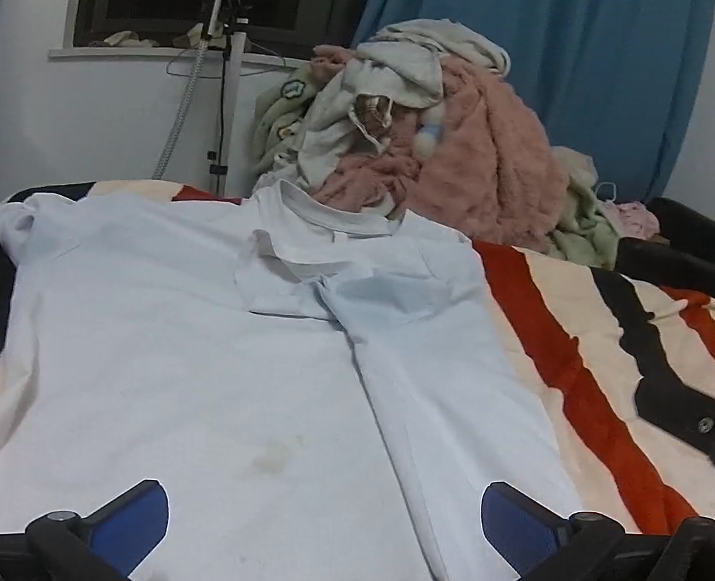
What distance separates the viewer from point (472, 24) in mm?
1550

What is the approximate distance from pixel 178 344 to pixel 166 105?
143.5 cm

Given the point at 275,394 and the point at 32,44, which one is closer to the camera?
the point at 275,394

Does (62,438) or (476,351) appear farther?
(476,351)

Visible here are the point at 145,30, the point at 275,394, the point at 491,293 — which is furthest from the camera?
the point at 145,30

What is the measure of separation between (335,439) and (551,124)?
5.772 feet

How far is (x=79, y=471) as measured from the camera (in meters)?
0.234

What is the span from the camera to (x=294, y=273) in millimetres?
471

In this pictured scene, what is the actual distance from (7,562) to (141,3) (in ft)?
6.163

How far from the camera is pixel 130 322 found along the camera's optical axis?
35.5 cm

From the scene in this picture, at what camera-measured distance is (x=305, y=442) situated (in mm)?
297

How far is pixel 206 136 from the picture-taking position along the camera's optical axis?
1.467m

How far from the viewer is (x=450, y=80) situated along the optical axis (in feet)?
3.888

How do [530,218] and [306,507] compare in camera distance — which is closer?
[306,507]

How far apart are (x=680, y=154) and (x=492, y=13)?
1.025 meters

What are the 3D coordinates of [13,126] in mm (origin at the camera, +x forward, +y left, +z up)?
(1424, 1166, 619)

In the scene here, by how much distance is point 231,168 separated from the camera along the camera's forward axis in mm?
1543

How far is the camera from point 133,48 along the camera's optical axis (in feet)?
4.707

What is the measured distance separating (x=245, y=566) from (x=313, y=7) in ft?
5.938

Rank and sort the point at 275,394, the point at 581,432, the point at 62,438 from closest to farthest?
the point at 62,438 < the point at 275,394 < the point at 581,432

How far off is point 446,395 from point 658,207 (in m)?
1.920

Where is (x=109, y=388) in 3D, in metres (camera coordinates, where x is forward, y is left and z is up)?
(0.295, 0.158, -0.059)

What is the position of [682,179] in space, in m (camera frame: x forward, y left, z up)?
(1.843, -1.386, 0.522)
